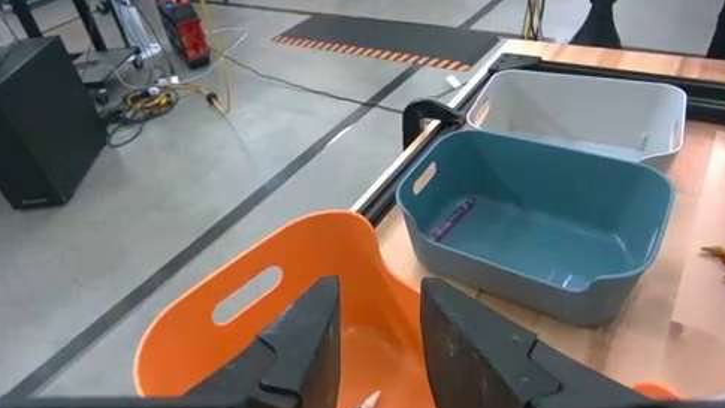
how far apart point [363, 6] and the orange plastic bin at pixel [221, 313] Around 3.68 m, point to point.
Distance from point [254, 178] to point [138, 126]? Around 0.98 m, point to point.
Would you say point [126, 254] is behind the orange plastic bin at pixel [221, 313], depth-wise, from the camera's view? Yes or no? yes
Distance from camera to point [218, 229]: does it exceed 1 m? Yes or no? yes
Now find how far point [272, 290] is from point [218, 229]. Around 1.59 m.
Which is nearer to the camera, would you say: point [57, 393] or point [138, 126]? Pretty sure it's point [57, 393].
